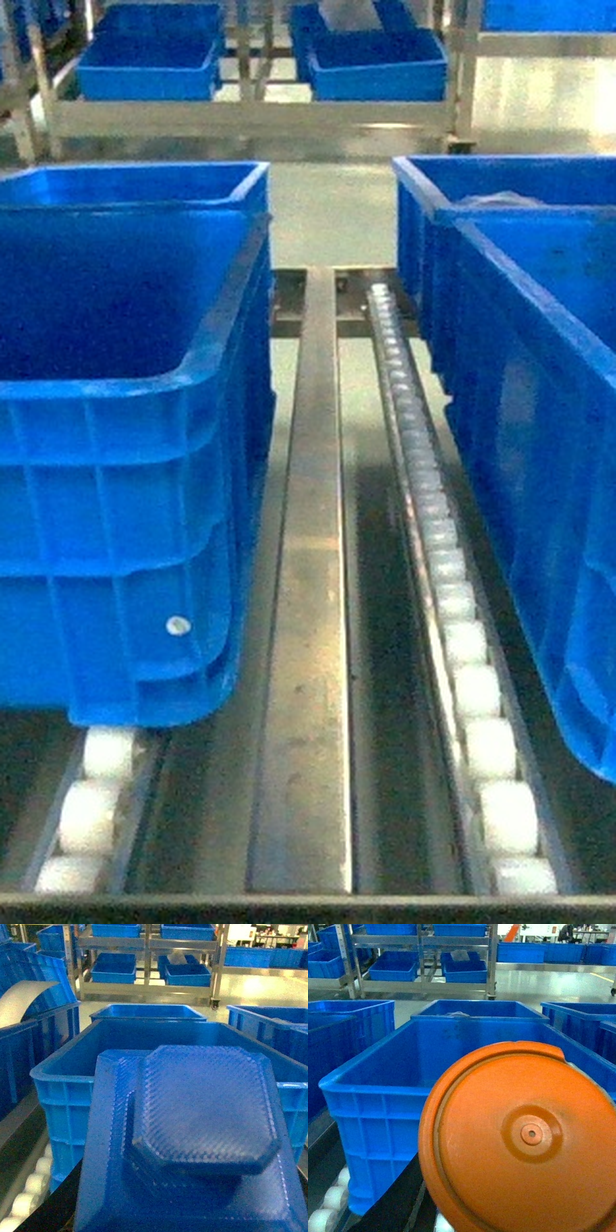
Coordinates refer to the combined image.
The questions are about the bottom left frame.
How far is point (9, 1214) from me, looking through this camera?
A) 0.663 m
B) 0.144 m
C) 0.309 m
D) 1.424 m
C
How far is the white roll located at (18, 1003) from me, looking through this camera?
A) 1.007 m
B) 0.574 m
B
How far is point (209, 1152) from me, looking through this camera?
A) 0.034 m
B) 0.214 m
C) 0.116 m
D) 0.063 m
D
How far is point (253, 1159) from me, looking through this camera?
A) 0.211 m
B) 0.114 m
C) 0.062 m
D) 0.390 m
C
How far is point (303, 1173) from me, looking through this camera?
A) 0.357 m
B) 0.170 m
A
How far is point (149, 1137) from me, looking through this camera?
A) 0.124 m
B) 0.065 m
B
